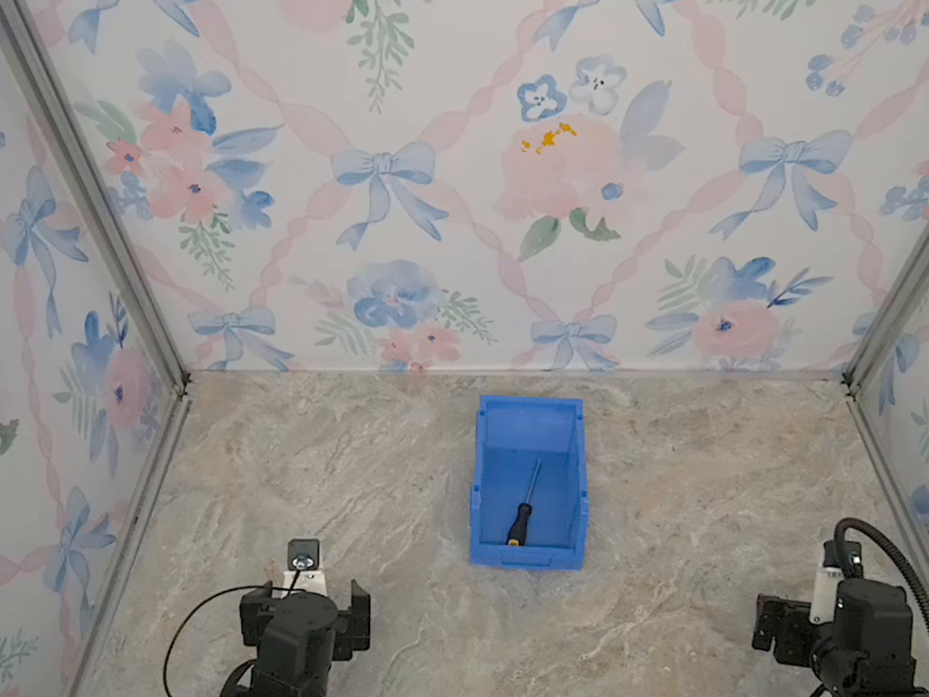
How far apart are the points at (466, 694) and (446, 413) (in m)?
0.465
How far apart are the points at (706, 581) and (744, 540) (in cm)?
9.4
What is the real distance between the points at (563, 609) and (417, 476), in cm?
30.4
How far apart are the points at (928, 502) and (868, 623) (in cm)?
54.5
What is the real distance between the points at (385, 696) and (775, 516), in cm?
61.3
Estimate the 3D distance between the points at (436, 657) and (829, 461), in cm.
68.3
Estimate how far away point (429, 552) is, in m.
1.011
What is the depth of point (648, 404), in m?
1.187
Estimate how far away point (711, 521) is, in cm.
104.8
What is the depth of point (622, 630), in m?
0.940
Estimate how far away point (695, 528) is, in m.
1.038
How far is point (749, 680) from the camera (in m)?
0.898
